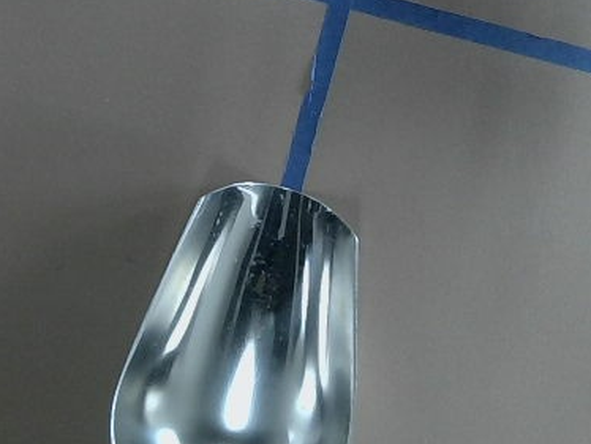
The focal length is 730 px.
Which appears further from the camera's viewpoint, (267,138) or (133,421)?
(267,138)

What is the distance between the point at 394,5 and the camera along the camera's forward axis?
0.327 meters

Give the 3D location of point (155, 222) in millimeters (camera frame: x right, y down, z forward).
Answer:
(-63, 0, 327)

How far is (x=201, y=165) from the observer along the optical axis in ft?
1.070

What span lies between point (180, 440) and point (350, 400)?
0.073 meters

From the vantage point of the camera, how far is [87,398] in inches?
12.93

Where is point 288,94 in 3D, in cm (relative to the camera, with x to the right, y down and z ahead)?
(-0.3, -5.7, 32.7)

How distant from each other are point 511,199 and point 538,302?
1.91 inches

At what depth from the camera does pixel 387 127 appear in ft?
1.080

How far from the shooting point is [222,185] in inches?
12.89

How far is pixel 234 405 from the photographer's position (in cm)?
30.1

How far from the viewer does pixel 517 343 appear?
336mm

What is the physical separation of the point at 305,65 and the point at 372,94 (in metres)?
0.032

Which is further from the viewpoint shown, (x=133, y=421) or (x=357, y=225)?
(x=357, y=225)

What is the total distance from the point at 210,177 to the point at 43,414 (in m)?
0.132

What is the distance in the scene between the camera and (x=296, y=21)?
1.067 ft

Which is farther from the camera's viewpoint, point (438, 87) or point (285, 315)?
point (438, 87)

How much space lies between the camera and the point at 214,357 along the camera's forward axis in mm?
302

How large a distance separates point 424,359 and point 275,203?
9.9cm

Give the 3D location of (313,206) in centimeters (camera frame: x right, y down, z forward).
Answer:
(0.8, -0.7, 32.2)

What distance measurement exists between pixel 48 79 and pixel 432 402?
0.741ft
